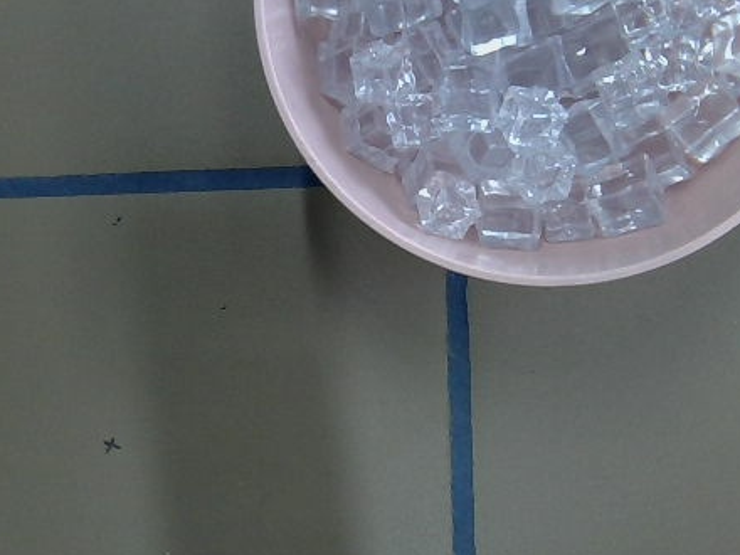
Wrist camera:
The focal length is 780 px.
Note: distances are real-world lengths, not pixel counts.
Query: Based on this photo, what's the distance between the point at <671, 475> and the point at <488, 458>? No need to be exact.
Result: 84 millimeters
Query: How far off is the point at <465, 513> from whoever took this picture? No need to be exact.
Result: 365 millimeters
Query: Which lies at the greater depth: the point at <688, 132> or the point at <488, 458>?
Result: the point at <488, 458>
Query: What is the depth value of the point at <86, 244>? No need to be exact.
Result: 370 millimeters
Query: How far does the camera sit from the point at <39, 380>? No need to be exact.
Result: 374 millimeters
Query: In three-dimensional space, how far apart are the point at <86, 244> and the point at <352, 532>? No need to be exact.
Result: 186 millimeters
Query: Depth to the point at <671, 475>, please. No need to be exact.
Result: 359 millimeters
